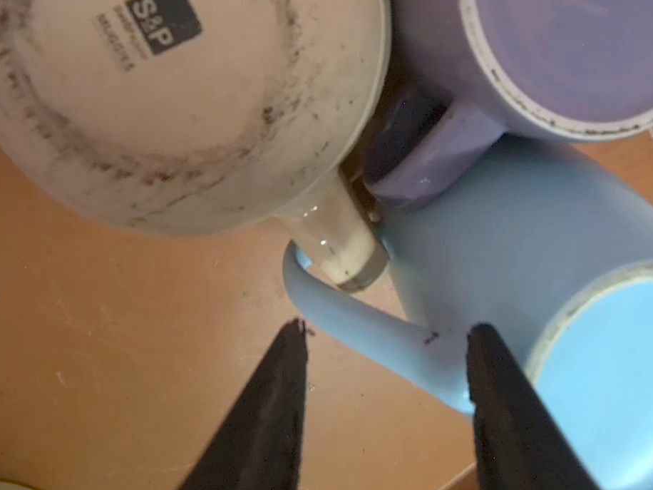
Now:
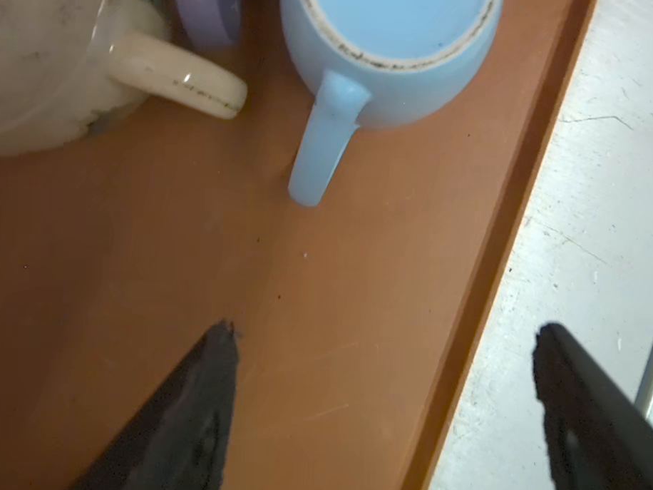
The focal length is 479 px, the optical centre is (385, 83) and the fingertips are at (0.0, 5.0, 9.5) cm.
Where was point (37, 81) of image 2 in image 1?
[216, 226]
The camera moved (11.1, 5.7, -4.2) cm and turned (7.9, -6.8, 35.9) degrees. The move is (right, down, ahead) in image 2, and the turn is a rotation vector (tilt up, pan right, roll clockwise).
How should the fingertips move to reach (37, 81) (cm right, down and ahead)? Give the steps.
In image 1: (216, 226)
Lens distortion: small
Corrected for the turn = (216, 226) rotated by (-7.9, 6.8, -35.9) degrees = (405, 353)
Shift in x = 405 - 37 = 368 px
Pixels from centre = 405 - 385 = 20 px
Depth = (focal length * move right - pixels from centre * move ahead) / shift = (479 * 11.1 - 20 * (-4.2)) / 368 = (5316.9 - (-84)) / 368 = 5400.9 / 368 = 14.7 cm
Right of the camera = (x - centre x) * depth / focal length = (37 - 385) * 14.7 / 479 = -10.7 cm
Down from the camera = (y - centre y) * depth / focal length = (81 - 83) * 14.7 / 479 = -0.1 cm
Offset = (right, down, depth) - fingertips = (-10.7, -0.1, 14.7) - (0.0, 5.0, 9.5) = (-10.7, -5.1, 5.2) cm
Between the fingers? no
